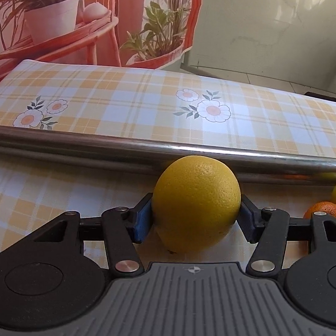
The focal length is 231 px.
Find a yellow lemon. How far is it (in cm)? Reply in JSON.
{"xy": [196, 204], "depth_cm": 11.2}
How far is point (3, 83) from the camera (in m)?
0.25
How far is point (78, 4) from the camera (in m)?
0.41
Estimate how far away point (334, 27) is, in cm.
105.9
